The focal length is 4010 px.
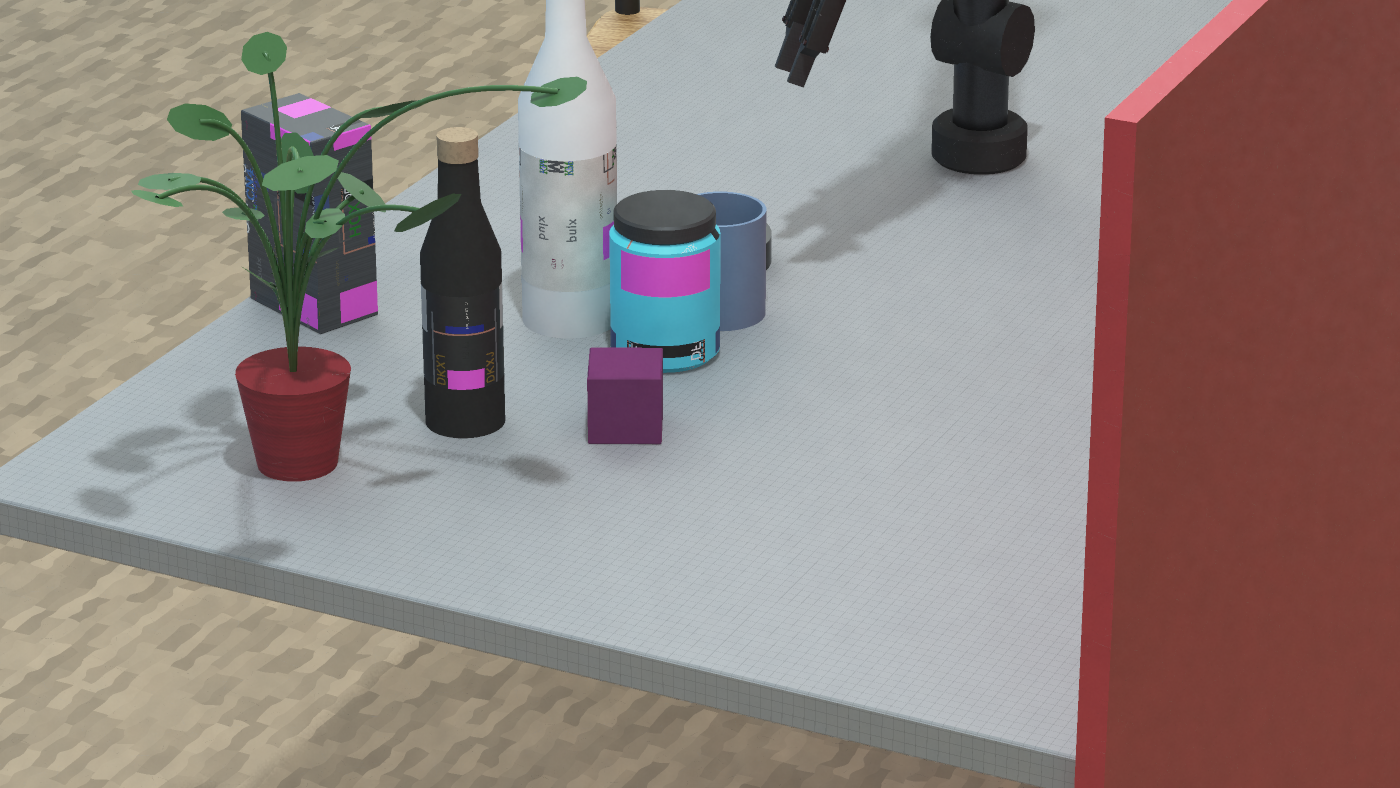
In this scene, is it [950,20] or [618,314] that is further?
[950,20]

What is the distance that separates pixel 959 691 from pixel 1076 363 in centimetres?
52.8

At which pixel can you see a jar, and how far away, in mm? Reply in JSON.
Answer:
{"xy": [666, 277], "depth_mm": 3049}

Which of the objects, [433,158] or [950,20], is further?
[433,158]

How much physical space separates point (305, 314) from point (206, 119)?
381 millimetres

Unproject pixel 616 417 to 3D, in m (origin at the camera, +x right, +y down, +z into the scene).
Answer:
(-0.062, 0.017, 2.966)

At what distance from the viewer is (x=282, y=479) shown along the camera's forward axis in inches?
115.01

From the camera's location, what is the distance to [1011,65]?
11.231 feet

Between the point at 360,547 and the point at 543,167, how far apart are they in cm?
40.4

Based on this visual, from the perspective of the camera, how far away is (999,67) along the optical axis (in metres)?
3.41

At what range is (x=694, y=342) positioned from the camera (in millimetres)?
3079

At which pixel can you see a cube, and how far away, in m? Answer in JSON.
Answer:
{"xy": [625, 395], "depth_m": 2.958}

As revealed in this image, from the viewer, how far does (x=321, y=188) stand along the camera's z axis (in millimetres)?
3106

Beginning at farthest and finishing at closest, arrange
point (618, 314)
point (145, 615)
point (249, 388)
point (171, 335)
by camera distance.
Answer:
point (171, 335) → point (145, 615) → point (618, 314) → point (249, 388)

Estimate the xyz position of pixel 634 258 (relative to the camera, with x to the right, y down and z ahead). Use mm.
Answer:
(-50, -103, 3049)

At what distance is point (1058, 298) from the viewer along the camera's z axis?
3217mm

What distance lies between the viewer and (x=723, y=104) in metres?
3.61

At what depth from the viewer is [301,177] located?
2642mm

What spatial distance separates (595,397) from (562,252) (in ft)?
0.64
